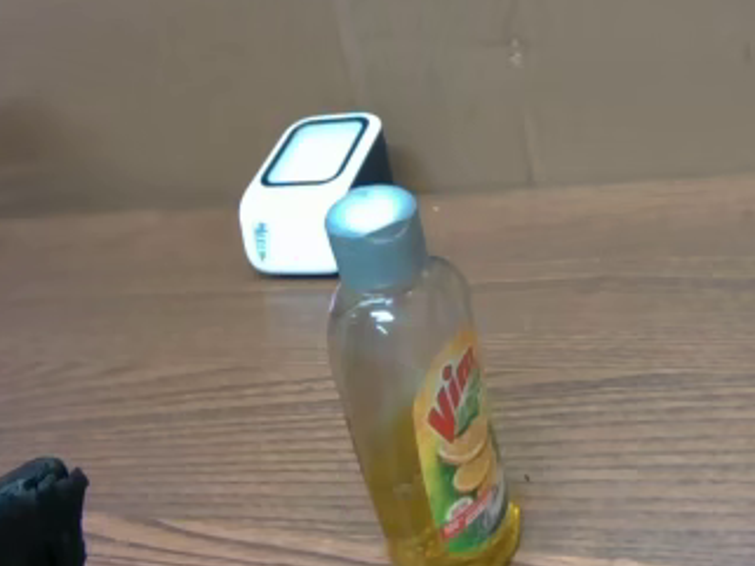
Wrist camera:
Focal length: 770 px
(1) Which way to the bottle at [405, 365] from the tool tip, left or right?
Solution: Left.
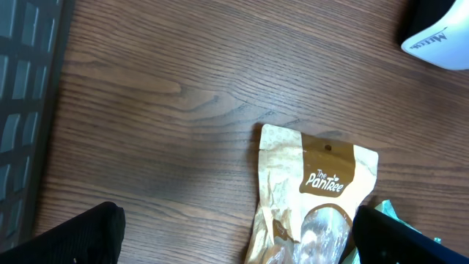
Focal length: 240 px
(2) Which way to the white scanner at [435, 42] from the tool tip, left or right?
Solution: Right.
